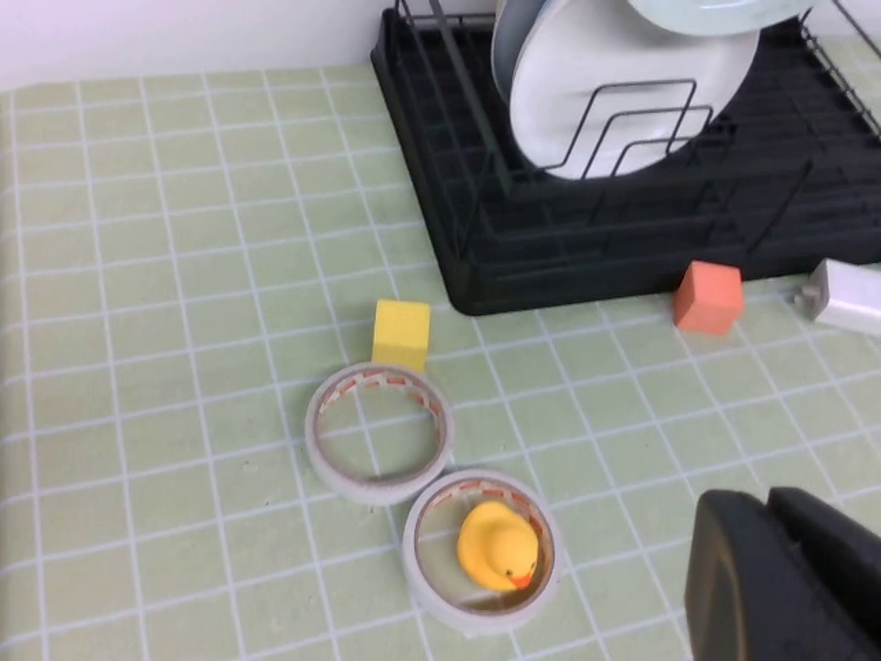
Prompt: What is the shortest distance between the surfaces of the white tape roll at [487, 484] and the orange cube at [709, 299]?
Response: roughly 0.187 m

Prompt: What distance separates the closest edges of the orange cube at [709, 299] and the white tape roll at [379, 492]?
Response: roughly 0.190 m

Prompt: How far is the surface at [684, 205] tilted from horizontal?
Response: roughly 1 deg

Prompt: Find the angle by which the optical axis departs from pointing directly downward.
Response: roughly 37 deg

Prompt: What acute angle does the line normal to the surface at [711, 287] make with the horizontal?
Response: roughly 89 deg

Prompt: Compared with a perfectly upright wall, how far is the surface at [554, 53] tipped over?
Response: roughly 8 deg

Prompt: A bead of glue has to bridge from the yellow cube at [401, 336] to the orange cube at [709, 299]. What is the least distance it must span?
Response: roughly 0.186 m

